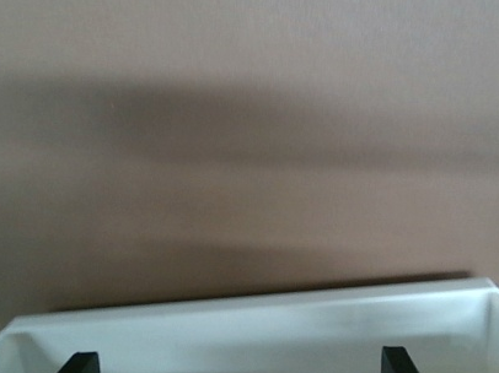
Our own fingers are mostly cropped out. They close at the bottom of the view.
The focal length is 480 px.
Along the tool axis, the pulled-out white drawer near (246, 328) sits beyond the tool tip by 71 mm.
